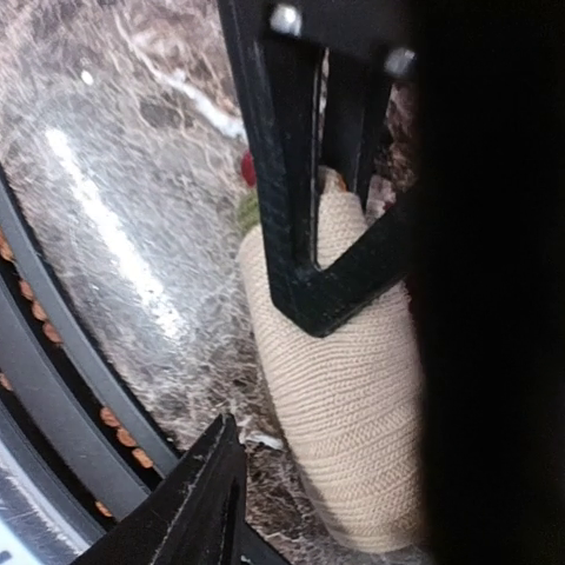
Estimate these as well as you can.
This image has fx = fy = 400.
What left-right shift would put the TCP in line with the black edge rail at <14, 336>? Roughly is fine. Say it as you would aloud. Left eleven centimetres.
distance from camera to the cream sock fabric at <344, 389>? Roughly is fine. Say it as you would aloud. Nine centimetres.
